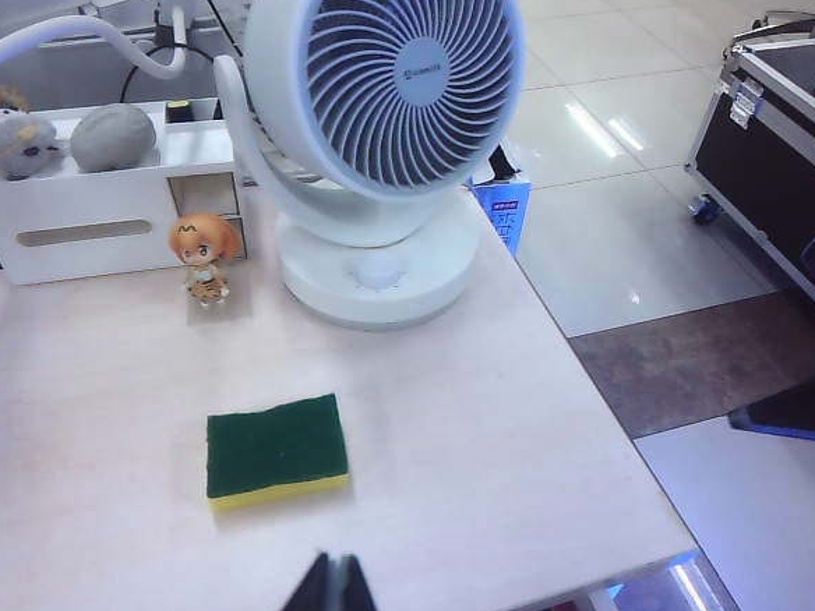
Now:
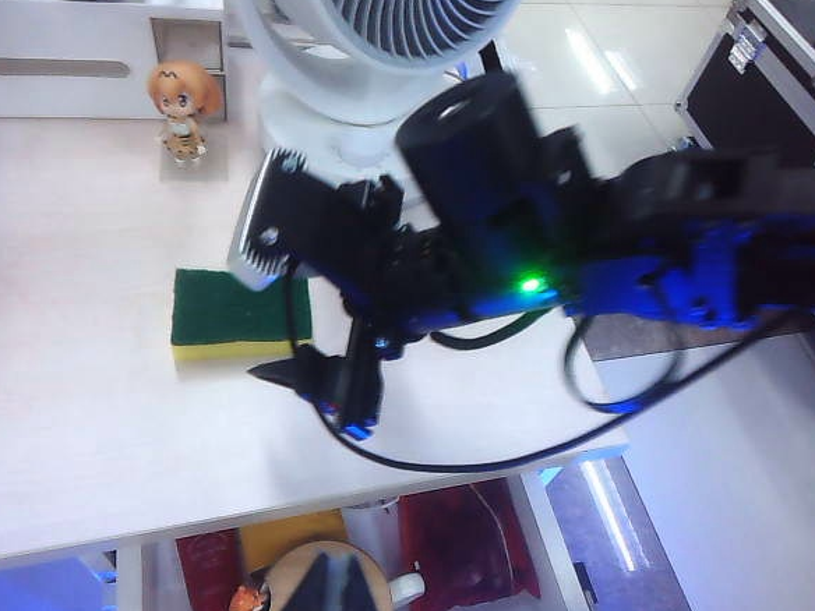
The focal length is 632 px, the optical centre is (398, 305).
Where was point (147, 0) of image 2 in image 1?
[162, 162]
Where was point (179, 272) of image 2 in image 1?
[210, 419]
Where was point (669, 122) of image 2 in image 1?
[681, 183]
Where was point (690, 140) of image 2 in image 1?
[705, 197]
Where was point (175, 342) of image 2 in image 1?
[210, 495]
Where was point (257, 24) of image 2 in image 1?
[265, 169]
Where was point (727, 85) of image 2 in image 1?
[733, 141]
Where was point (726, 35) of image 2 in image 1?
[723, 95]
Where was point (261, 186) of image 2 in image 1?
moved
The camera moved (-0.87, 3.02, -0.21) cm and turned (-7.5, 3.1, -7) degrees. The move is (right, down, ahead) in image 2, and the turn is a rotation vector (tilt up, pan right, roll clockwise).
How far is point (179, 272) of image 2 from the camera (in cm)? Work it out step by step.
In image 1: (210, 419)
Lens distortion: small
Corrected for the turn = (210, 419) rotated by (7.5, -3.1, 7) degrees = (167, 311)
Parallax in y = 311 − 272 = 39 px
Pixels from centre = 311 − 305 = 6 px
Depth = (focal length × move down − pixels from centre × move ahead) / parallax = (632 × 3.02 − 6 × (-0.21)) / 39 = (1908.64 − (-1.26)) / 39 = 1909.9 / 39 = 49.0 cm
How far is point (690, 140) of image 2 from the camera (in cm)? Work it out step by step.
In image 1: (705, 197)
Lens distortion: small
Corrected for the turn = (705, 197) rotated by (7.5, -3.1, 7) degrees = (687, 150)
Parallax in y = 150 − 140 = 10 px
Pixels from centre = 150 − 305 = -155 px
Depth = (focal length × move down − pixels from centre × move ahead) / parallax = (632 × 3.02 − (-155) × (-0.21)) / 10 = (1908.64 − 32.55) / 10 = 1876.09 / 10 = 187.6 cm
